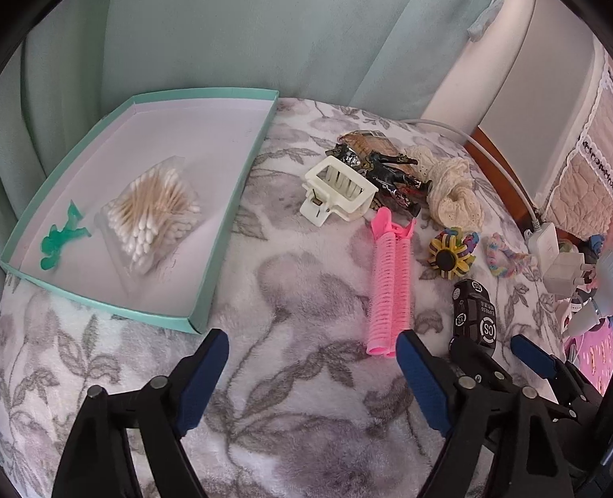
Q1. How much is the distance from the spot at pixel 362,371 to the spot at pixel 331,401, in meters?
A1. 0.026 meters.

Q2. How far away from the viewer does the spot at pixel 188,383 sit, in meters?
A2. 0.067 meters.

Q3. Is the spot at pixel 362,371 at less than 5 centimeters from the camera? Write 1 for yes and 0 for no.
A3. 0

